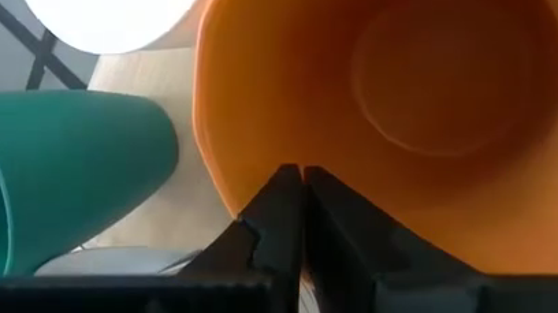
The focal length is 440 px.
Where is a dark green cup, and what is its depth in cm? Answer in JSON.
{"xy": [25, 168], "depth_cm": 14.9}
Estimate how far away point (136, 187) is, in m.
0.20
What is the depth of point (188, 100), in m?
0.23
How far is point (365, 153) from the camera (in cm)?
14.6
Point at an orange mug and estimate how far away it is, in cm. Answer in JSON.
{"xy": [438, 56], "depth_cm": 14.4}
